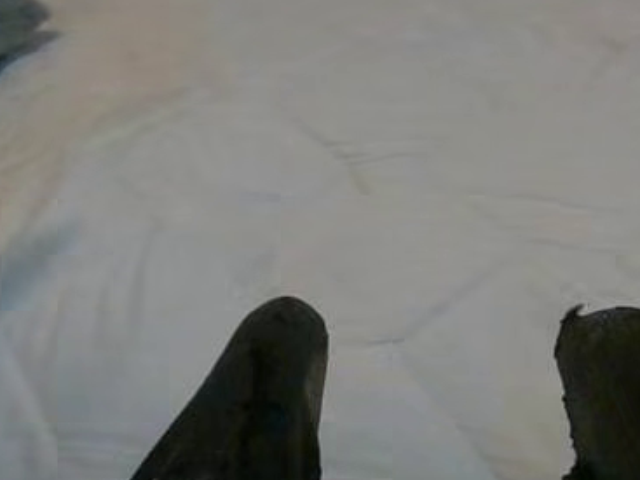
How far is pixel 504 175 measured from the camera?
38.3 centimetres

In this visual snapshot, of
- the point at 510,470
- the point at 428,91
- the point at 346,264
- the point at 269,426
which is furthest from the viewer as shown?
the point at 428,91

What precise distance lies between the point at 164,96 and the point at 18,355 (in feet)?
0.732

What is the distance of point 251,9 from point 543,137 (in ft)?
0.961

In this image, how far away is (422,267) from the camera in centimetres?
33.9

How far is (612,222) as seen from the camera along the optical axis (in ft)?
1.126

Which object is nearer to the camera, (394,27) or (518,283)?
(518,283)

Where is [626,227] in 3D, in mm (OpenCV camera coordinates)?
(154, -6, 340)

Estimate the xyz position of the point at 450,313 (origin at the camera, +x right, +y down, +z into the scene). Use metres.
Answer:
(0.060, 0.034, 0.317)

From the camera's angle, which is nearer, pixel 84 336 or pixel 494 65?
pixel 84 336

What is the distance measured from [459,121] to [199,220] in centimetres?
16.8

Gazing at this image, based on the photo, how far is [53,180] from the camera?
428mm

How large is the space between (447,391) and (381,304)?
5.5 cm

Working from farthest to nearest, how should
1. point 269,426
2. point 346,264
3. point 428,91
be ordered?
point 428,91 > point 346,264 > point 269,426

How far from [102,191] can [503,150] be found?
0.230 meters

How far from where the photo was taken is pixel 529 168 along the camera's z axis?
38.4 cm

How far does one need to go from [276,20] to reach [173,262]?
28.2 cm

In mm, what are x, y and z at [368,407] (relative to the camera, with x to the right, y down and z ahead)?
(21, 71, 293)

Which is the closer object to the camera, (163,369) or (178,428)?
(178,428)

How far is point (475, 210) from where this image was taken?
14.35 inches

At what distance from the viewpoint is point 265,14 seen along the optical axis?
583 mm

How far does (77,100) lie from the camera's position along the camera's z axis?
1.653 feet

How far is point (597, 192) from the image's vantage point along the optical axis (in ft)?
1.184
